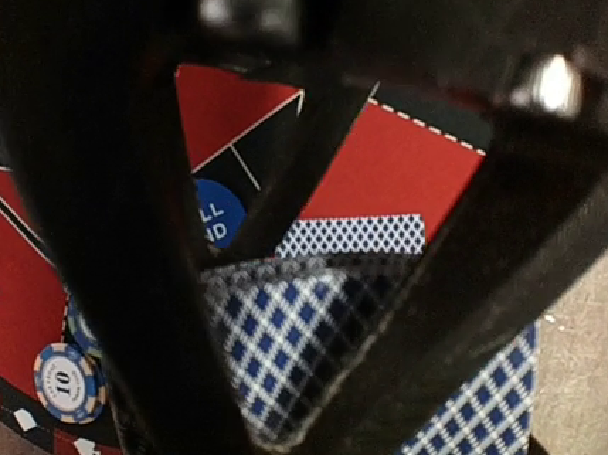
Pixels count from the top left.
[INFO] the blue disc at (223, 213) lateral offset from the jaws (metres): left: 0.056
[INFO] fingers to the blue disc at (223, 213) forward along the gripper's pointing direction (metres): 0.112
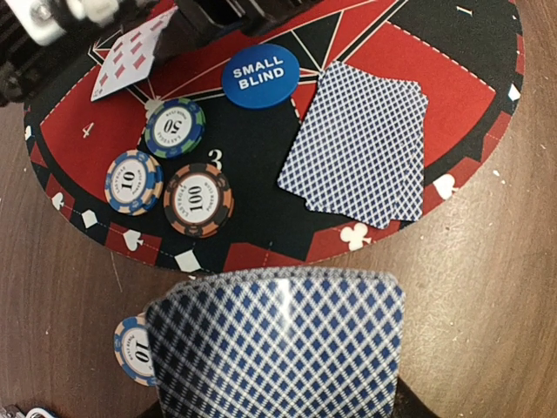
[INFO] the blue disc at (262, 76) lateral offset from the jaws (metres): left: 0.017
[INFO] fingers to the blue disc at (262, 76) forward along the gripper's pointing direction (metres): 0.120
